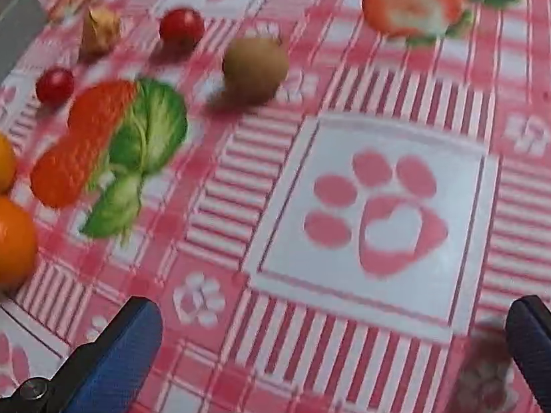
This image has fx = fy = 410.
Question: Taking the tangerine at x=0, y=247 as the fixed target, in which direction, right or left, must the kiwi-like brown fruit at x=255, y=64 travel within the frame?
Answer: Left.

Question: Which vertical direction in the frame gets the kiwi-like brown fruit at x=255, y=64 over to the tangerine?
Answer: Down.

Question: If the gripper fingers can only open to 1.6 centimeters, is the kiwi-like brown fruit at x=255, y=64 narrow enough to fit between them?
Answer: No.

